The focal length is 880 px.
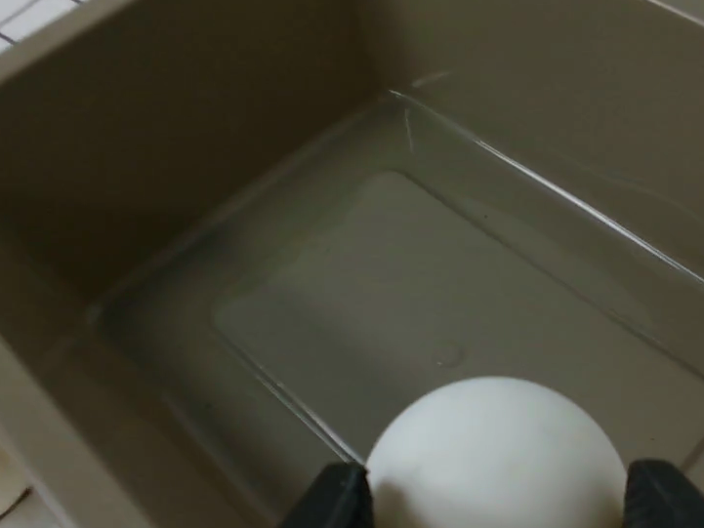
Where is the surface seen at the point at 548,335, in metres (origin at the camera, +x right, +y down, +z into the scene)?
(0.070, 0.026, 0.312)

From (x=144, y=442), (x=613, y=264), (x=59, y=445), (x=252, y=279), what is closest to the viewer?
(x=59, y=445)

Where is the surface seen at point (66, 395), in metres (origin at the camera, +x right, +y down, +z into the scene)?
(-0.073, 0.035, 0.242)

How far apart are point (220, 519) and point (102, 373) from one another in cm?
7.8

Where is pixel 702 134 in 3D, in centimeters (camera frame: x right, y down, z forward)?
(11.5, -4.3, 28.2)

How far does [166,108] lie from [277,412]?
126 millimetres

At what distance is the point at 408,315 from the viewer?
12.98 inches

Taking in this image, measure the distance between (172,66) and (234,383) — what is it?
0.121 m

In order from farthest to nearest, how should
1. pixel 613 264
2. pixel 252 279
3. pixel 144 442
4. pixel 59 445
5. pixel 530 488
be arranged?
pixel 252 279, pixel 613 264, pixel 144 442, pixel 59 445, pixel 530 488

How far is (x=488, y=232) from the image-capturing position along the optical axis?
0.347 metres

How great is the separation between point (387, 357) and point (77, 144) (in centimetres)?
13.5

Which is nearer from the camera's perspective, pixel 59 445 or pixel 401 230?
pixel 59 445

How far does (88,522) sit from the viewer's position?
7.90 inches

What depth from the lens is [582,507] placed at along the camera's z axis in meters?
0.110

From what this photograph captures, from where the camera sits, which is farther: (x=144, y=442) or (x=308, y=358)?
(x=308, y=358)

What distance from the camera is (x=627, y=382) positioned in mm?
294

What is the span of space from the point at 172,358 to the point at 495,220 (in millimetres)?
134

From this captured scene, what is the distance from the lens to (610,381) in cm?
29.5

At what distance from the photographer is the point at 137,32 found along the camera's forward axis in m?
0.334

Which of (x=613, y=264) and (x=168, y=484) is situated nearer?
(x=168, y=484)

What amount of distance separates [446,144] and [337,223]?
2.37 inches

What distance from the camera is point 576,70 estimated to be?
31.3 centimetres

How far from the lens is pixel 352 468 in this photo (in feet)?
0.371
